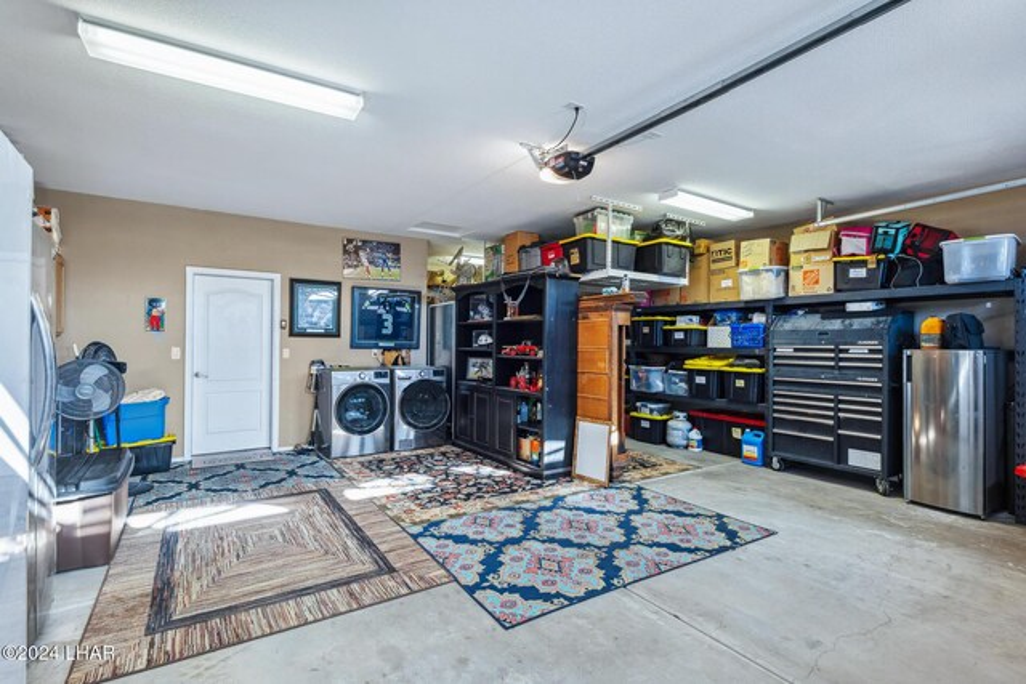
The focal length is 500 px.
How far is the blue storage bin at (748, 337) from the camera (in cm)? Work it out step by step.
Endpoints: (730, 335), (765, 335)
Actual size ≈ 39.7 cm
Size in pixels = 765 − 730 = 35 px
Distance from the camera = focal length × actual size ÷ size in pixels = 500 × 39.7 ÷ 35 = 567.1 cm
